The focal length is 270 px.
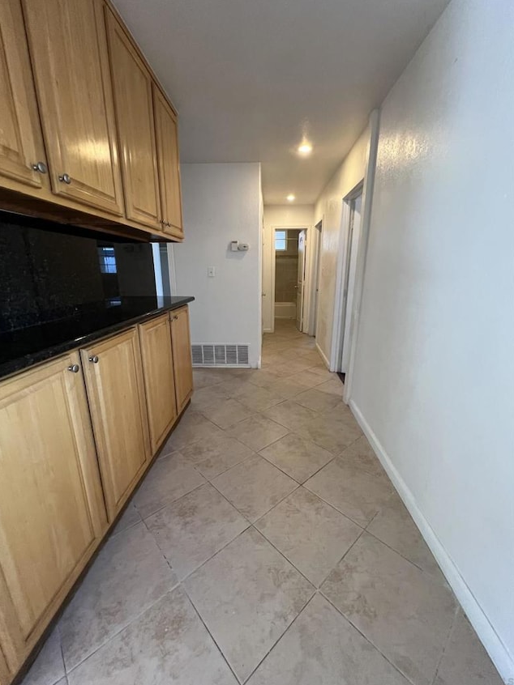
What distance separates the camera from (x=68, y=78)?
3.42 ft

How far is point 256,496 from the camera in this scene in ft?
5.05

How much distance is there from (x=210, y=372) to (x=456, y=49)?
3.17 m

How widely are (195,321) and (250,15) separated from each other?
2.65 m

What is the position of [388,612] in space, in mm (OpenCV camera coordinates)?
(486, 998, 1010)

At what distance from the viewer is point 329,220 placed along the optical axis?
3647 mm

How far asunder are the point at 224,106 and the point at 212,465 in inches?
99.8

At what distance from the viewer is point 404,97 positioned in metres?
1.61

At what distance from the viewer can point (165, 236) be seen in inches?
81.1

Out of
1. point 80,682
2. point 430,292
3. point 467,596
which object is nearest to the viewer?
point 80,682

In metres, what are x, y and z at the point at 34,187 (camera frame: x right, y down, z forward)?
(-0.75, -0.52, 0.92)

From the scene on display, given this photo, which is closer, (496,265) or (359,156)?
(496,265)

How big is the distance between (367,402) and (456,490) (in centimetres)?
102

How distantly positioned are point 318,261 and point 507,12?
3851 millimetres

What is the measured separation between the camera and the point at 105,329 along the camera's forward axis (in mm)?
1150

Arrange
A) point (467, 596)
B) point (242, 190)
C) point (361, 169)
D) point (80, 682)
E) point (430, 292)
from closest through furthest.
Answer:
point (80, 682) < point (467, 596) < point (430, 292) < point (361, 169) < point (242, 190)

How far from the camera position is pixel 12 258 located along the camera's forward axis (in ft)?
4.16

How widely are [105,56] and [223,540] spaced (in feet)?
7.57

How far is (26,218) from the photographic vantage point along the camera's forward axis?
130cm

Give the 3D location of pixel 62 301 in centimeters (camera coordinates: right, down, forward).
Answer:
(-112, -24, 158)

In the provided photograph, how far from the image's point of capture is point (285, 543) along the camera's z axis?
1.27 m

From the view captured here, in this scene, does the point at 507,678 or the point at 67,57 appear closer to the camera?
the point at 507,678

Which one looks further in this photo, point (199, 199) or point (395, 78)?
point (199, 199)
